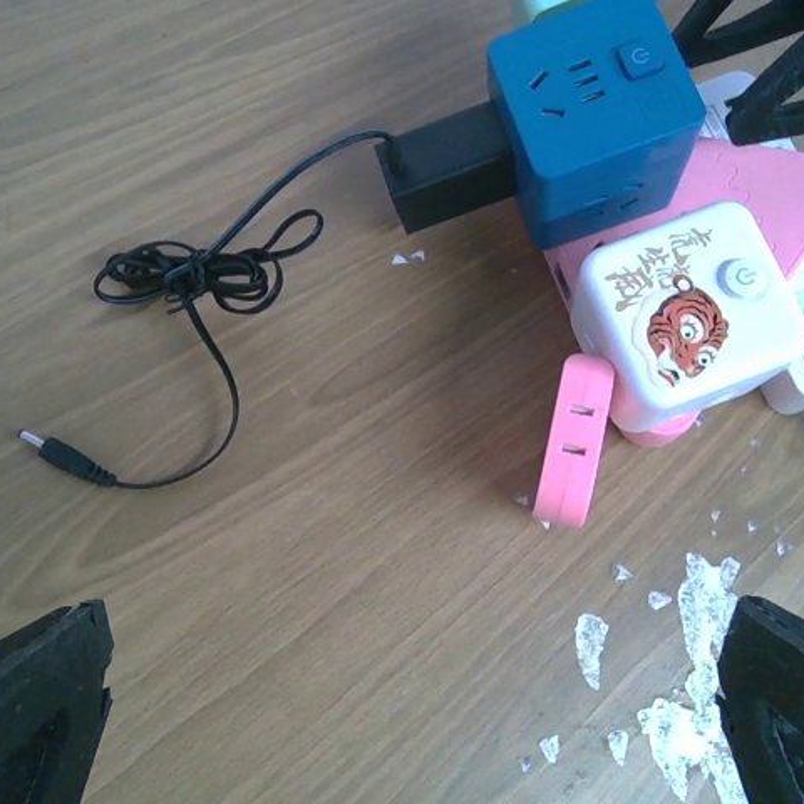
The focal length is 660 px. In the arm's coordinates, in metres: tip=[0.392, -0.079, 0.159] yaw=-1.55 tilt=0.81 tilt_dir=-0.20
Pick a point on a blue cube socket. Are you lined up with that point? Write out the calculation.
Blue cube socket: pixel (598, 101)
Going straight down, the gripper lands at: (323, 645)
Offset right in the image ≈ 0.079 m
Offset up in the image ≈ 0.169 m
Image right, in the arm's axes = (cos(yaw), sin(yaw)) = (cos(-1.55), sin(-1.55)) = (0.021, -1.000)
Image up, in the arm's axes = (-sin(yaw), cos(yaw)) = (1.000, 0.021)
Move = offset right · image right + offset up · image up = 0.079 · (0.021, -1.000) + 0.169 · (1.000, 0.021) = (0.171, -0.075) m
New position = tip + move = (0.392, -0.079) + (0.171, -0.075) = (0.563, -0.154) m
Length of the move = √(0.171² + (-0.075)²) = 0.187 m
Lined up (within 0.02 m)? 0.187 ≥ 0.02, so no
